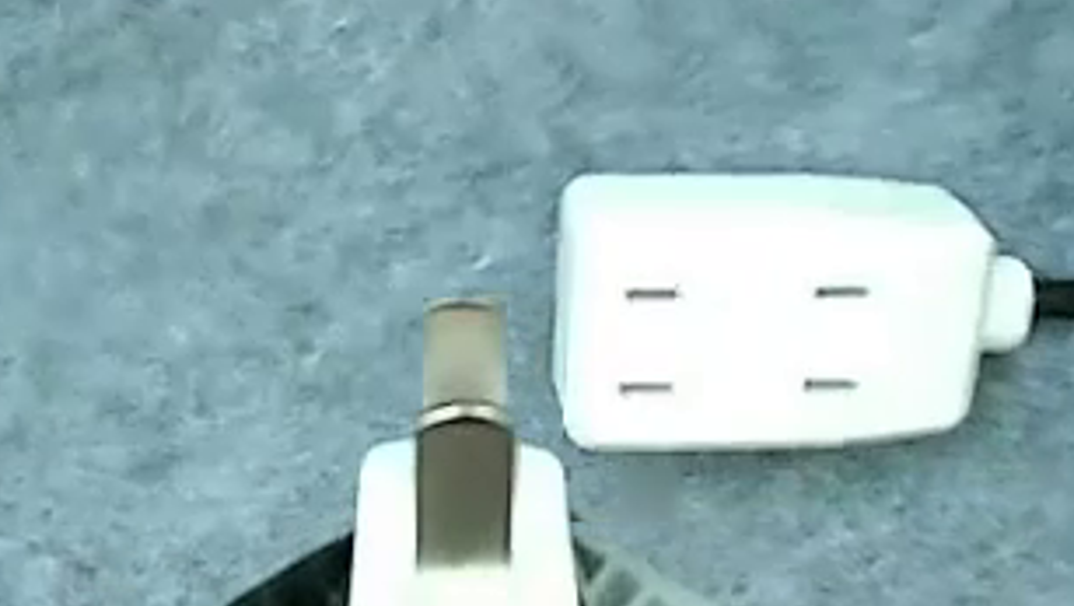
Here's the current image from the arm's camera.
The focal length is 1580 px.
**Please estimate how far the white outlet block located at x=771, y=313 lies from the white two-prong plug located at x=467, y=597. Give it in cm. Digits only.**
7.4

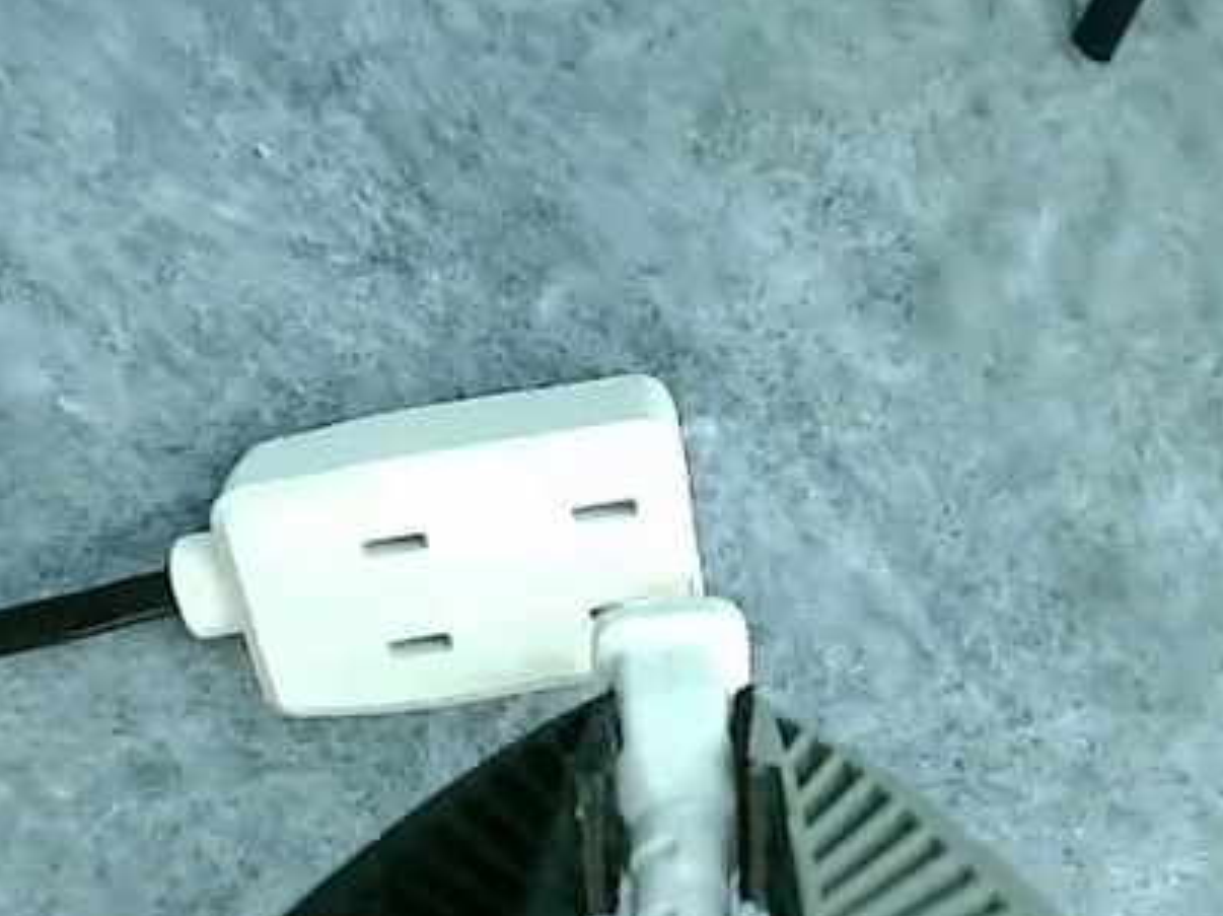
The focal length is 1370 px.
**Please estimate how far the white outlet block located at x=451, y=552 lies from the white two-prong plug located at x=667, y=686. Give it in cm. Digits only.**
2.7

